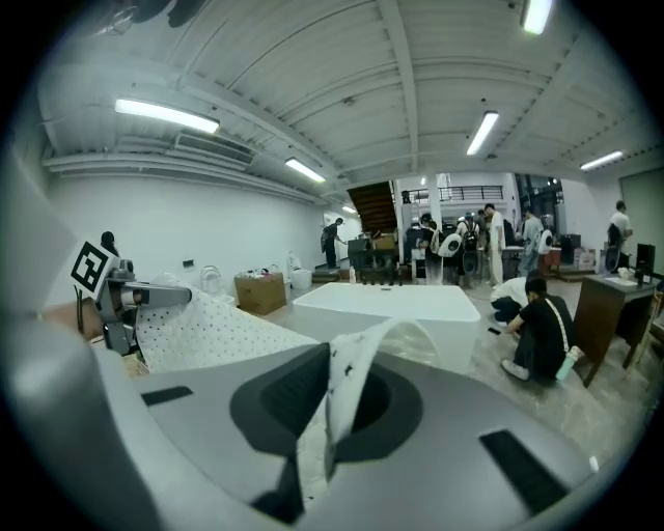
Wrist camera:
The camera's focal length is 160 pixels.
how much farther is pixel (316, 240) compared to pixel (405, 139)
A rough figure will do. 320 centimetres
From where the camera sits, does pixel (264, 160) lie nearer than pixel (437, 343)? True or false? false
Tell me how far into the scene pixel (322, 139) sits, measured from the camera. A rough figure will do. 230 centimetres
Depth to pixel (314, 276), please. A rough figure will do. 467 centimetres
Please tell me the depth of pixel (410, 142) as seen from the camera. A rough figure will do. 240 centimetres
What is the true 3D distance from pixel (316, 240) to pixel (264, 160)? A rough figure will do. 320 centimetres
